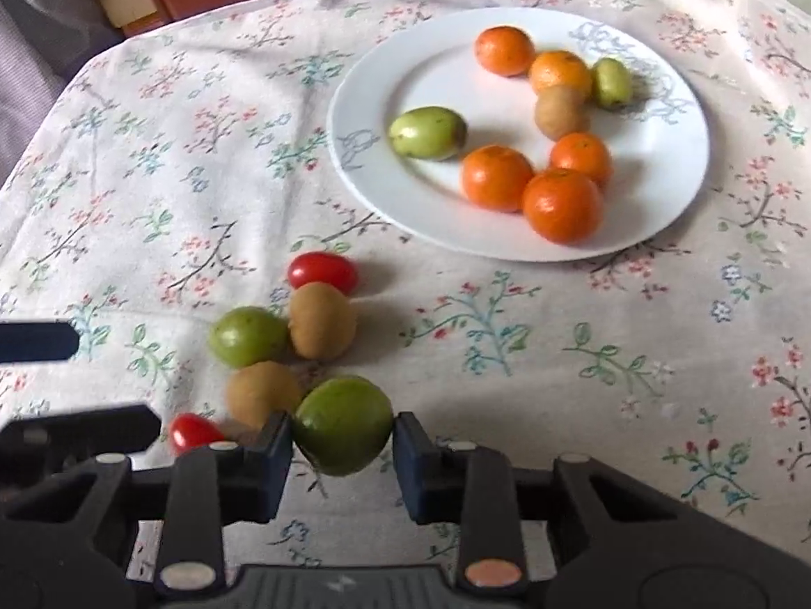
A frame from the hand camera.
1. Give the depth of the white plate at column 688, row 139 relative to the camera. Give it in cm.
The white plate at column 688, row 139 lies at roughly 20.8 centimetres from the camera.
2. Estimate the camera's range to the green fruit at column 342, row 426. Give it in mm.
Relative to the camera, the green fruit at column 342, row 426 sits at a depth of 132 millimetres.
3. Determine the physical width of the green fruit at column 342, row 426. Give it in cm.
The green fruit at column 342, row 426 is roughly 2.7 centimetres across.
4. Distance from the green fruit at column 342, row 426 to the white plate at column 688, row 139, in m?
The real-world distance between the white plate at column 688, row 139 and the green fruit at column 342, row 426 is approximately 0.221 metres.
